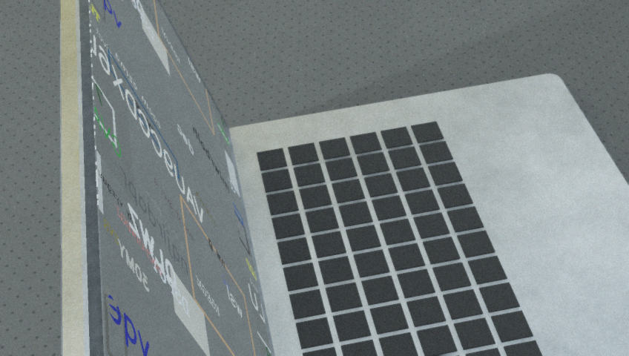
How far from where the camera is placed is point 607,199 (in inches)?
21.43

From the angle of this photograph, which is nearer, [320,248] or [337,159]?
[320,248]

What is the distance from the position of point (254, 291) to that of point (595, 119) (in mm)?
256

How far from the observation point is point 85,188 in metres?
0.297

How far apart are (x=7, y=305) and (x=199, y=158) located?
0.143 meters

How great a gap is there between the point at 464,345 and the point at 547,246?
0.265 ft

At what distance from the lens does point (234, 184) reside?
1.799ft

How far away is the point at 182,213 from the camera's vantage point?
40.2 centimetres

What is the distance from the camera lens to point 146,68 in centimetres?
44.1

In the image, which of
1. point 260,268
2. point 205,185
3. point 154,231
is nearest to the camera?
point 154,231

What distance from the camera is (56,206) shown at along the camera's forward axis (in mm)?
585

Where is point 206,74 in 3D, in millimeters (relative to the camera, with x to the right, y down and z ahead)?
(-73, -70, 672)

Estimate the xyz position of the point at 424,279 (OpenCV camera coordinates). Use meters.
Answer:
(0.057, 0.052, 0.509)

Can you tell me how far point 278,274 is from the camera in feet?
1.703

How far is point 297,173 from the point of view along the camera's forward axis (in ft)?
1.884

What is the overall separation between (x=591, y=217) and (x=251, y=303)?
195mm

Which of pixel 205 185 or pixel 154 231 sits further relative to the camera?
pixel 205 185

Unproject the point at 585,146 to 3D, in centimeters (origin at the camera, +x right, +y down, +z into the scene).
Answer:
(15.8, -1.8, 57.7)

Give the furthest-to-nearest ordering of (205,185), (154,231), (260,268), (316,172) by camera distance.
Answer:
1. (316,172)
2. (260,268)
3. (205,185)
4. (154,231)

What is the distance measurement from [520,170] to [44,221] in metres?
0.277

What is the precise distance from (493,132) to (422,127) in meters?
0.042

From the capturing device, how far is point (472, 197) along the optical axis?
55.2cm
